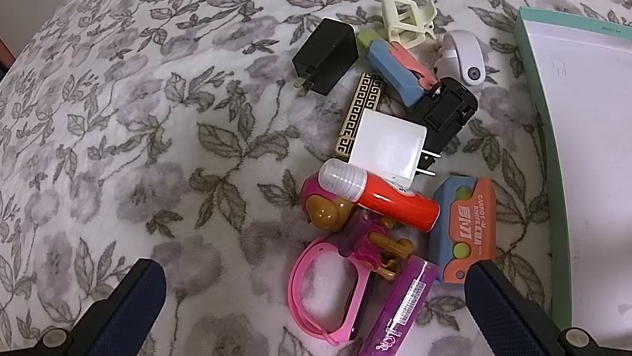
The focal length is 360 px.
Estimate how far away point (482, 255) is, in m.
0.182
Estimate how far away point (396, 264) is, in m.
0.192
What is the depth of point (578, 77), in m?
0.246
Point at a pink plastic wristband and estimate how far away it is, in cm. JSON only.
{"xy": [314, 295], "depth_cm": 21.1}
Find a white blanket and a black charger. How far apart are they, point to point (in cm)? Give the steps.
White blanket: at (130, 133), depth ≈ 31.7 cm
Black charger: at (324, 55), depth ≈ 26.5 cm
Gap across the image ≈ 19.7 cm
Depth gap = 31.7 − 26.5 = 5.2 cm
Total distance = √(gap across the image² + depth gap²) = √(19.7² + 5.2²) = 20.4 cm
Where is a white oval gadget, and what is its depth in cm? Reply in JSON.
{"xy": [464, 55], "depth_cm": 22.9}
